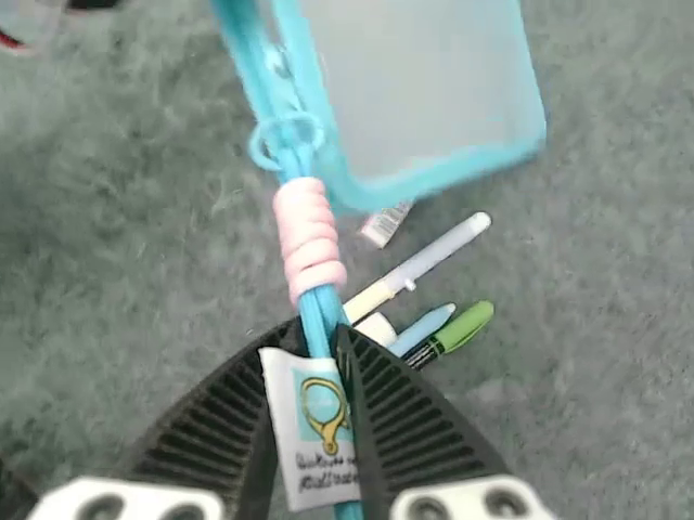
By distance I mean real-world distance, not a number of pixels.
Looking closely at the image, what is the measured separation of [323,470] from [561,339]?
0.824 ft

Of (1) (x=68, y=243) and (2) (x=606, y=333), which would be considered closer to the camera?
(1) (x=68, y=243)

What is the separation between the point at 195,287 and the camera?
26.7 centimetres

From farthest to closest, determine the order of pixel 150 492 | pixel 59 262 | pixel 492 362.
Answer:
pixel 492 362 → pixel 59 262 → pixel 150 492

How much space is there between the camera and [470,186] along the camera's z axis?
30.6cm

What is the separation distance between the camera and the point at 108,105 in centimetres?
26.0

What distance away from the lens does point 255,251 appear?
0.27 m

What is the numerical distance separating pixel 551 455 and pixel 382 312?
0.14 meters

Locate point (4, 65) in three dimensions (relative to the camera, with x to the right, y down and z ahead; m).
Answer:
(-0.181, -0.100, 0.249)

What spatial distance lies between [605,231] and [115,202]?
30.1 centimetres

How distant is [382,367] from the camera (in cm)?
11.7

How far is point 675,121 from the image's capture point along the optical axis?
1.125 feet

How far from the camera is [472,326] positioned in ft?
0.97

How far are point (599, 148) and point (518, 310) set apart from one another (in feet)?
0.40

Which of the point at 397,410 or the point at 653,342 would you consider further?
the point at 653,342

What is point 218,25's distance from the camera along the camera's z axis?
0.902 ft

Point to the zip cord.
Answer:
(310, 237)

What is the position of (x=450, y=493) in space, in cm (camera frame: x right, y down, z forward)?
(1.4, 3.6, 7.6)
